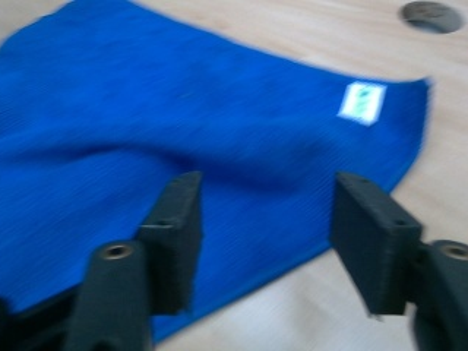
The depth at the small white tag at 363,101 is 8.0 inches.
A gripper closing on the small white tag at 363,101 needs an opening of about 0.9 inches.
The blue microfibre cloth at 122,101 sits 8.4 inches from the camera.
